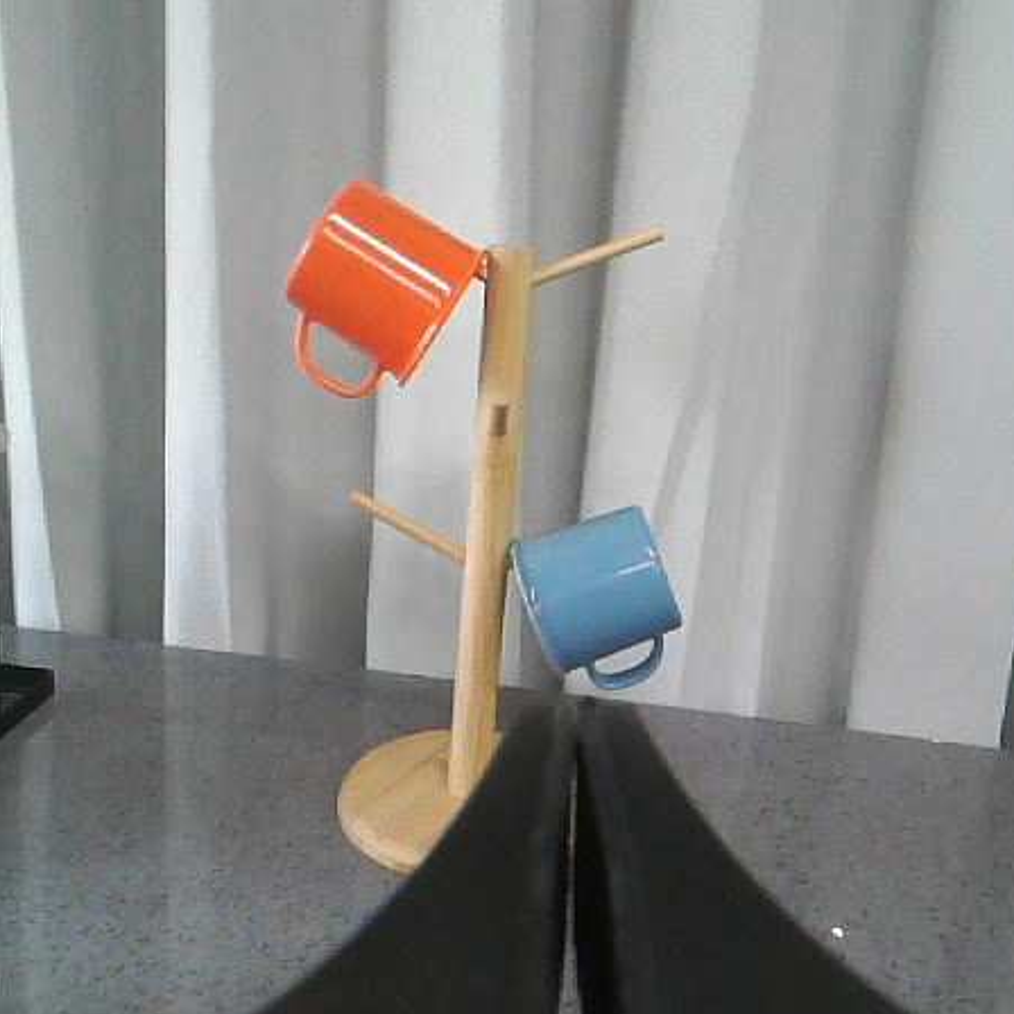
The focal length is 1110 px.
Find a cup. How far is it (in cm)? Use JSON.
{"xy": [594, 587], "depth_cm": 52.2}
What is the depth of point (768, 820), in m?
0.598
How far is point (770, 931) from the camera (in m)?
0.073
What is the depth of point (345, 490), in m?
0.733
